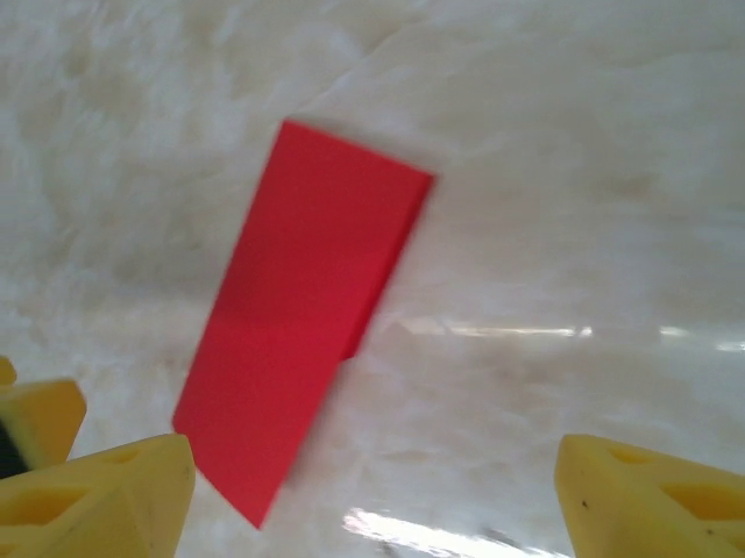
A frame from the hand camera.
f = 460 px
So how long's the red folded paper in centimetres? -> about 20.3 cm
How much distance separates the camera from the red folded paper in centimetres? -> about 23.4 cm
